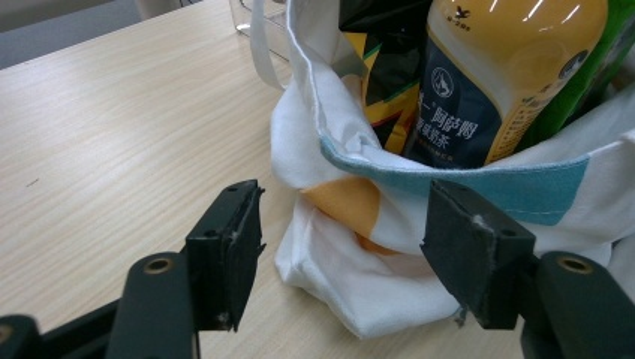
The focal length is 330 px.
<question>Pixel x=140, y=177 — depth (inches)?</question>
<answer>About 9.3 inches</answer>
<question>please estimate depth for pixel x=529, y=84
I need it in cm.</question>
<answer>About 11.8 centimetres</answer>
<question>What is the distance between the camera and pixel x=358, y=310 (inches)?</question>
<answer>About 5.8 inches</answer>
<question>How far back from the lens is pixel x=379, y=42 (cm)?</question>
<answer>About 18.6 centimetres</answer>
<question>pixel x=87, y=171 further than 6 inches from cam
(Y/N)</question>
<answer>Y</answer>
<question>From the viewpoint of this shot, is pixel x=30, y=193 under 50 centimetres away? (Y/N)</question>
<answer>Y</answer>
